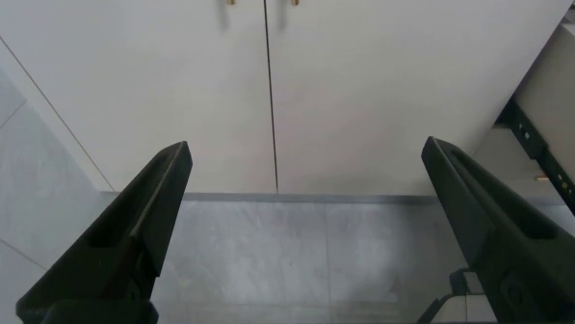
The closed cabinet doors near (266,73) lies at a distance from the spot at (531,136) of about 43.2 centimeters.
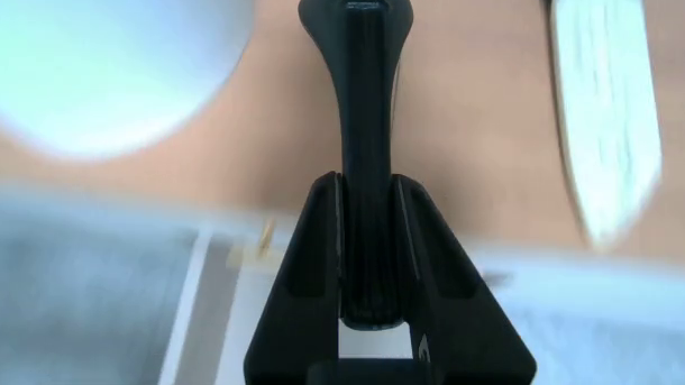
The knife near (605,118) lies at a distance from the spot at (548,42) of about 6.2 centimeters.
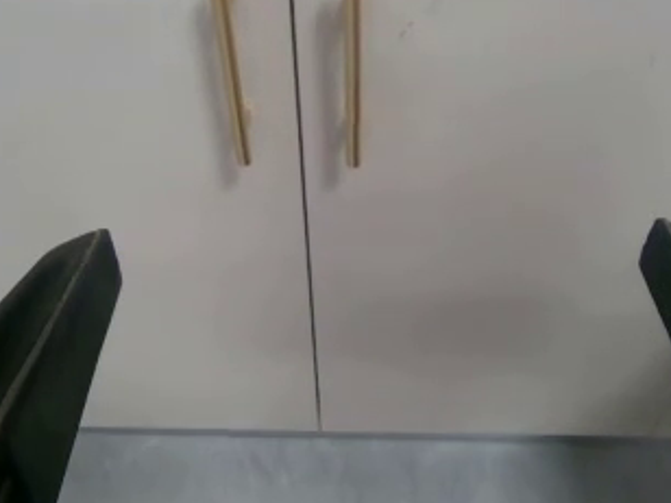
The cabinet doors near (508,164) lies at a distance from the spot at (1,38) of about 36.6 centimeters.
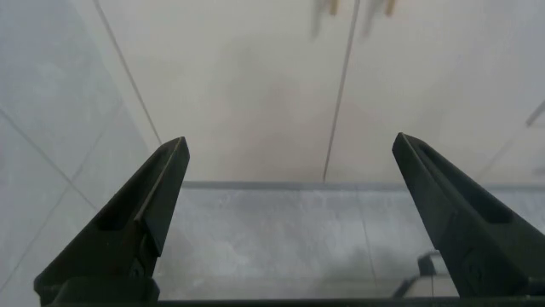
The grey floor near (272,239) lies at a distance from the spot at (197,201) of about 24.1 centimeters.
